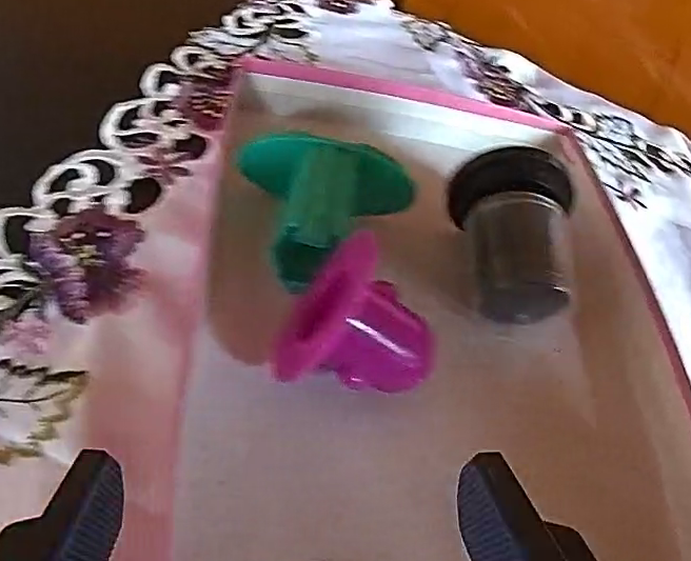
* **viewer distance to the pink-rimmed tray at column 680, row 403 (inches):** 9.0
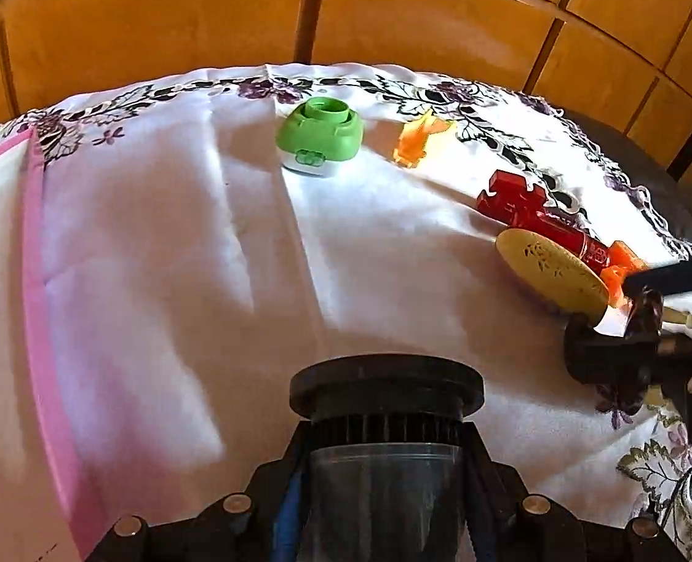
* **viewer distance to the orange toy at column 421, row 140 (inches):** 9.7
